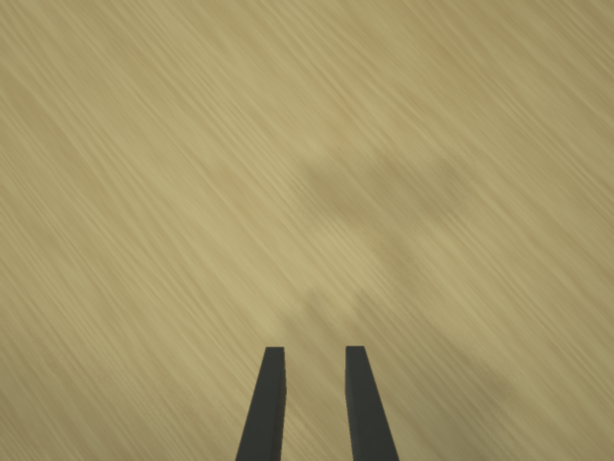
What is the depth value of point (555, 76) (mm)? Number only.

152

Can you estimate how far point (555, 76) is from point (356, 223) (mm)? Number only.

114

Is point (27, 451) farther from the camera than point (356, 223)? Return a boolean.

true

In this picture, how far from the camera is point (295, 54) (mm)? Number only.

169

i need the depth for point (315, 428)
(Unit: mm) Number only.

169

distance from camera to point (268, 85) (mm)? Number only.

171

Q: distance between point (460, 331) and point (295, 54) (mm)? Number only.

162

Is the gap between the camera and point (460, 331) smaller than 67 millimeters? Return a boolean.

false

